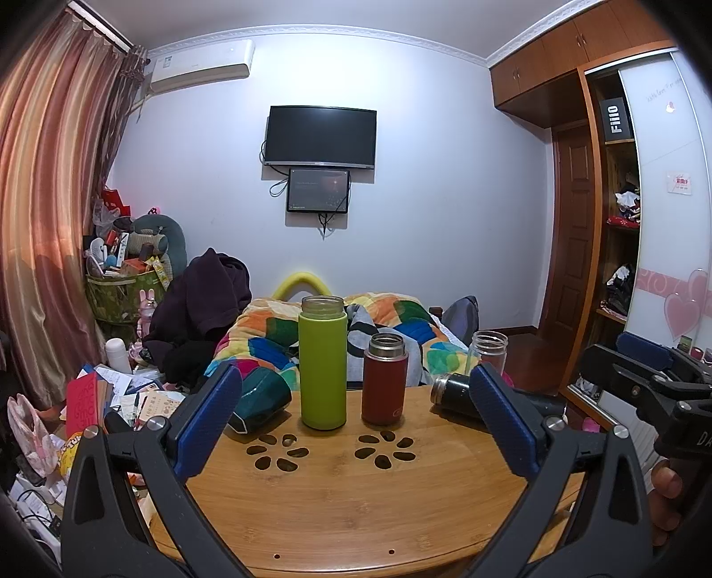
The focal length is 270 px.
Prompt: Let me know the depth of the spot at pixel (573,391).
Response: 1.166 meters.

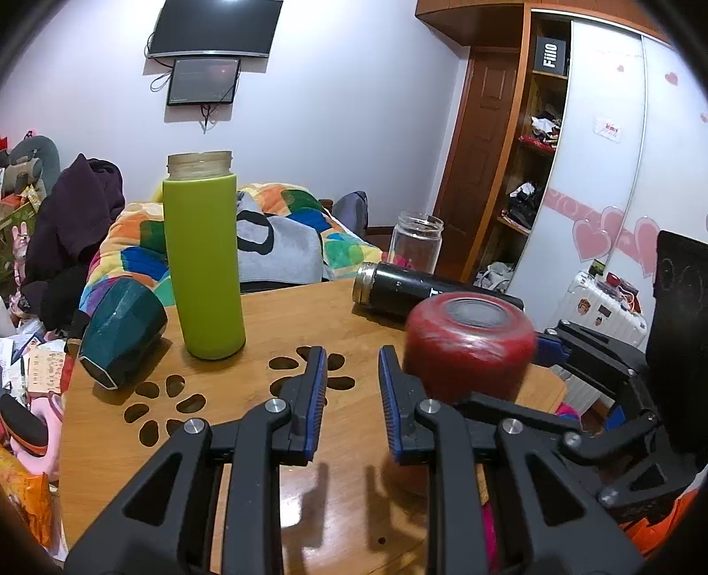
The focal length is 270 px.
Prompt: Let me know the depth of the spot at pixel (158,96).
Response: 0.934 meters.

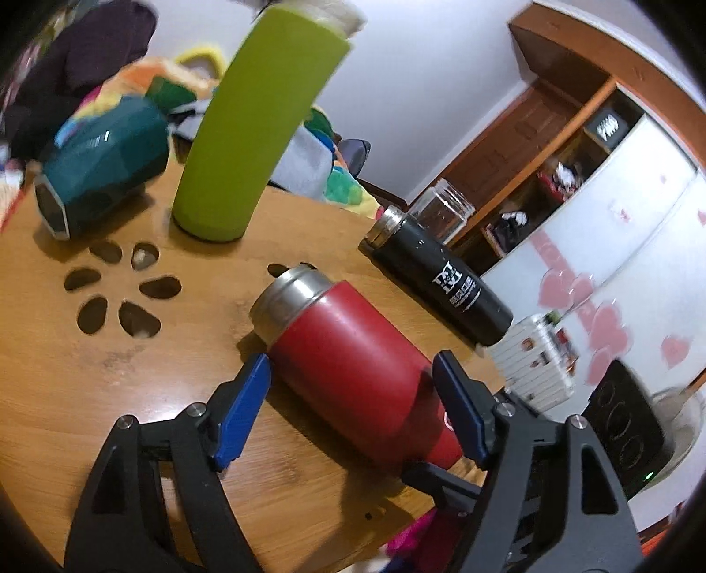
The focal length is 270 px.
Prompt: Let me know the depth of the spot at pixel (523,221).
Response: 1.429 meters.

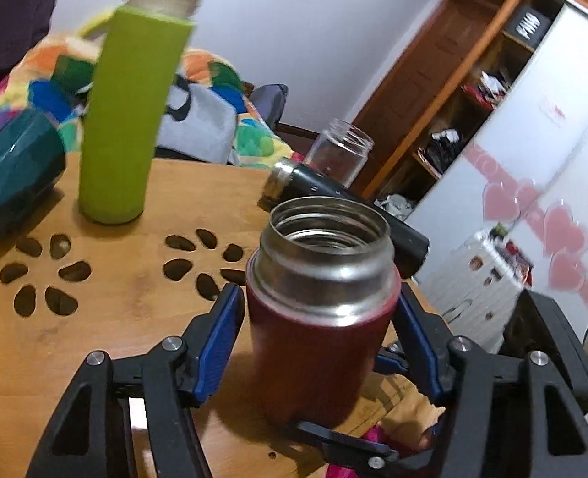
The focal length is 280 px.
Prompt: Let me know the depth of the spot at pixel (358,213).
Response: 0.112 meters.

